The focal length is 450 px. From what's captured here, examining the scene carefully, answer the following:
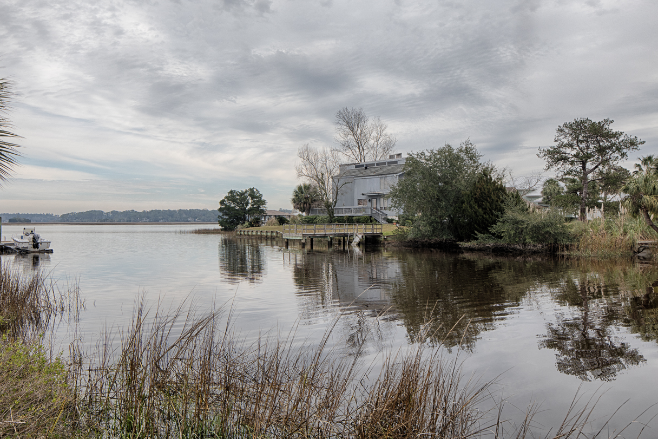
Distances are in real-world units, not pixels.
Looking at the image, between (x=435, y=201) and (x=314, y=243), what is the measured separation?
1542cm

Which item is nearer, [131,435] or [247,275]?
[131,435]

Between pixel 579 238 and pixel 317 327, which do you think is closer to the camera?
pixel 317 327

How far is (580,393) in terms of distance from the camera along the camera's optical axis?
22.2ft

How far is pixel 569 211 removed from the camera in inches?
1849

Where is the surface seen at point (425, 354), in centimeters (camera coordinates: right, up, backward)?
(176, -247, -829)

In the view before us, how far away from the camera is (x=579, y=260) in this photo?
25561 mm

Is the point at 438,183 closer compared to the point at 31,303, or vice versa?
the point at 31,303

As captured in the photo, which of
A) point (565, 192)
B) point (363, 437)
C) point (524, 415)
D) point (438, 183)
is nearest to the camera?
point (363, 437)

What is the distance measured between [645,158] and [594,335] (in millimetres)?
25941

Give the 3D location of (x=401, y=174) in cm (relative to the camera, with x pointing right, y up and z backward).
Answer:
(849, 527, -5301)

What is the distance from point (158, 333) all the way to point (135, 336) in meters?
4.86

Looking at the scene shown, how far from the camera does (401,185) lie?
130 ft

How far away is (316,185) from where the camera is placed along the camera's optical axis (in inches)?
2558

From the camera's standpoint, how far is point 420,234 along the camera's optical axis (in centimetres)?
3953

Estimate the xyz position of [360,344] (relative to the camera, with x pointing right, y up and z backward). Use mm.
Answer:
(625, -2541, -9160)

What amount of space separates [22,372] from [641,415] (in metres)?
7.85

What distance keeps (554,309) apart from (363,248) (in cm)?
2908

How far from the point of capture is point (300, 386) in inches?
200

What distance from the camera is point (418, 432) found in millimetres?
4517

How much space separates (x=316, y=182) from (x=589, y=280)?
1864 inches

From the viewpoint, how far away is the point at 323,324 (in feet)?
36.9

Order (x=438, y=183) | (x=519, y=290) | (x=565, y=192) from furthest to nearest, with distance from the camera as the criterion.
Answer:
(x=565, y=192), (x=438, y=183), (x=519, y=290)
